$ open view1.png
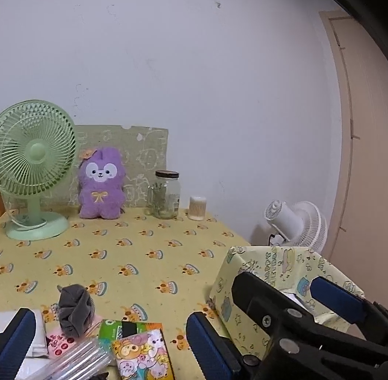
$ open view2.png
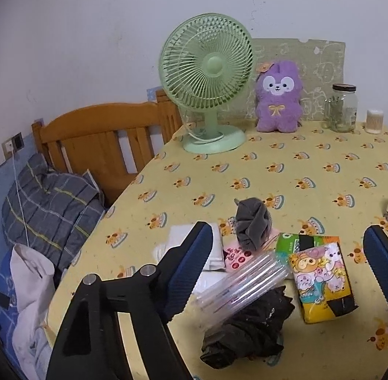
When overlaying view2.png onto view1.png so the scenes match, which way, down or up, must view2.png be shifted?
down
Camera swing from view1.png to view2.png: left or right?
left
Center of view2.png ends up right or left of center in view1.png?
left
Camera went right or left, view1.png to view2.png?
left
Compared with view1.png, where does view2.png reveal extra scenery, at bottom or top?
bottom
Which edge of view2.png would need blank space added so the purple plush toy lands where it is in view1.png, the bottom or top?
top
